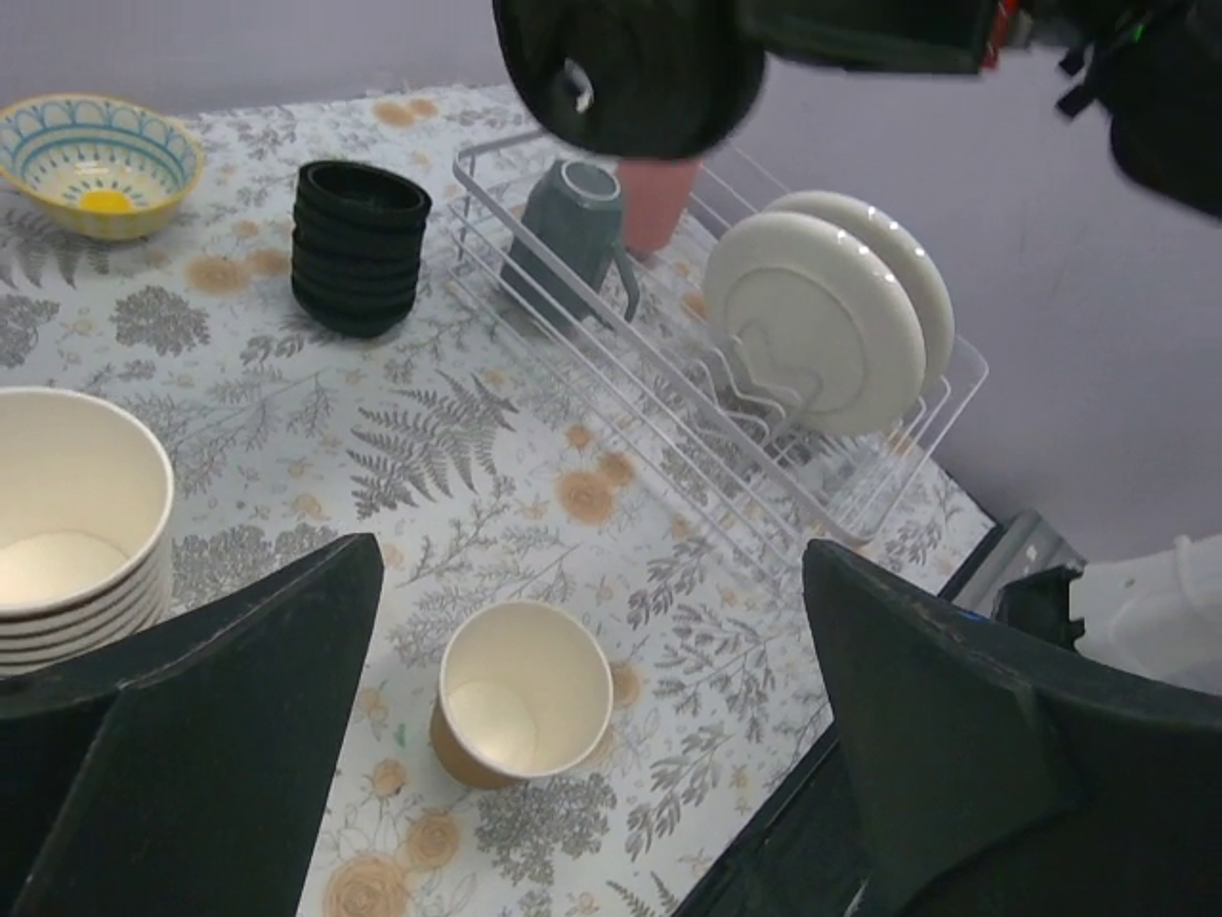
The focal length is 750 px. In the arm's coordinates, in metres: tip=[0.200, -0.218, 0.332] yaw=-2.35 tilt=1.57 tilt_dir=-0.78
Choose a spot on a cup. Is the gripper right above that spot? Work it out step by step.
Cup: pixel (524, 686)
Spot straight below the gripper: (349, 866)
Offset right in the picture ≈ 0.078 m
Offset up in the picture ≈ 0.099 m
Picture right, in the arm's axes = (cos(yaw), sin(yaw)) = (cos(-2.35), sin(-2.35)) = (-0.703, -0.711)
Picture up, in the arm's axes = (-sin(yaw), cos(yaw)) = (0.711, -0.703)
Move = offset right * picture right + offset up * picture up = 0.078 * (-0.703, -0.711) + 0.099 * (0.711, -0.703) = (0.016, -0.125) m
New position = tip + move = (0.200, -0.218) + (0.016, -0.125) = (0.216, -0.343) m
Length of the move = sqrt(0.016^2 + (-0.125)^2) = 0.126 m
Lined up (within 0.02 m)? 0.126 >= 0.02, so no
